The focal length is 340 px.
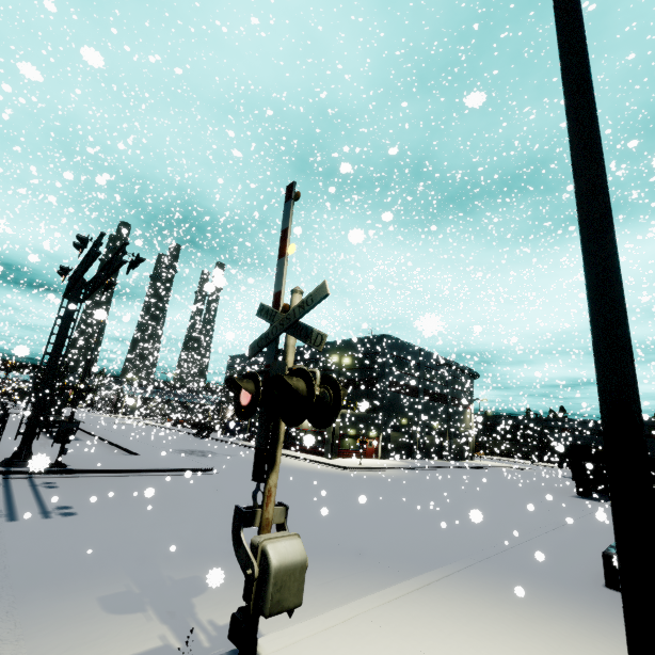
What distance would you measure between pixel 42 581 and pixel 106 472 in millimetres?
11645

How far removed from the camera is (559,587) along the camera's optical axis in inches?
322

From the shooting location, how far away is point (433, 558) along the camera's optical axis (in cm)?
1002

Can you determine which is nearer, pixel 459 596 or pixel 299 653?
pixel 299 653

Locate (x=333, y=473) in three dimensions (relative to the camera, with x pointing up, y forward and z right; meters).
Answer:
(-11.03, 25.76, 0.45)

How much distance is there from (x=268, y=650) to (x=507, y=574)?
6816 millimetres

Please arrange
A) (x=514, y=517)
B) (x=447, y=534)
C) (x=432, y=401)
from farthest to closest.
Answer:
(x=432, y=401) → (x=514, y=517) → (x=447, y=534)

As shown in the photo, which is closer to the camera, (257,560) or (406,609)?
(257,560)

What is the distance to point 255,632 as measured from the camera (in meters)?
4.23

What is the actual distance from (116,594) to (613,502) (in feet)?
26.8

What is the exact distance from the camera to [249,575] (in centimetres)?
399

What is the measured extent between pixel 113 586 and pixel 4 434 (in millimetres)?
29667

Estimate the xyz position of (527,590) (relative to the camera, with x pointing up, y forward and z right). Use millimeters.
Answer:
(-6041, 7815, 4585)

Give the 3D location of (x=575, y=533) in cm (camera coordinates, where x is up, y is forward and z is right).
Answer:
(-830, 1364, 994)

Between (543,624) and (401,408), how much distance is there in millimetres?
37903

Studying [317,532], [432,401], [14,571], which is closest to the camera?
[14,571]

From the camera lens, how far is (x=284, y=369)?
493 centimetres

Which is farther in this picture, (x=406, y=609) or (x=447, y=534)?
(x=447, y=534)

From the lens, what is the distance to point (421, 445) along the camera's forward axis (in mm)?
42109

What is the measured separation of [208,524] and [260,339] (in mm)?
8586

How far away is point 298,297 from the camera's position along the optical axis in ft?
17.7

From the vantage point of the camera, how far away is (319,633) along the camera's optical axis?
17.8 feet

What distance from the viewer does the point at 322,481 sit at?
21433mm
